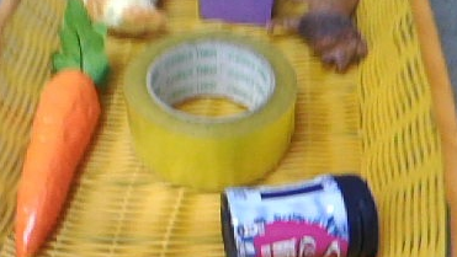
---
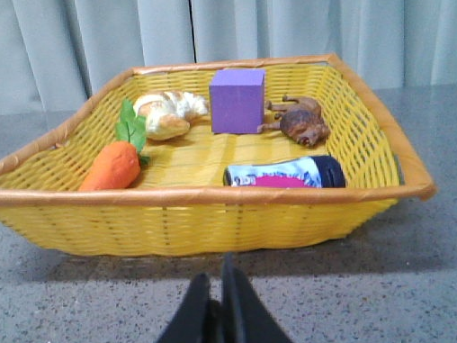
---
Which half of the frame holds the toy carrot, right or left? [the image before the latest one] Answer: left
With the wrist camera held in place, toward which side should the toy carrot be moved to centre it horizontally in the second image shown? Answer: right
